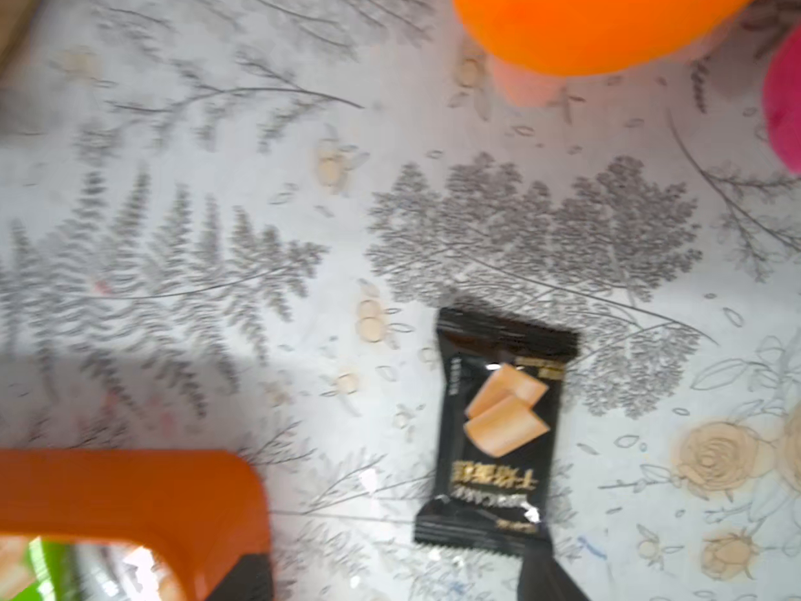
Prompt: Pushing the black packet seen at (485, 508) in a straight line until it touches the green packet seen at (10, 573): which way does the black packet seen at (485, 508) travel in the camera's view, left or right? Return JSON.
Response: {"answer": "left"}

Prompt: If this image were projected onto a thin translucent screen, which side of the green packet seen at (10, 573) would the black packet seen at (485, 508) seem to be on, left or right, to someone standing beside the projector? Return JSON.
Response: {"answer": "right"}

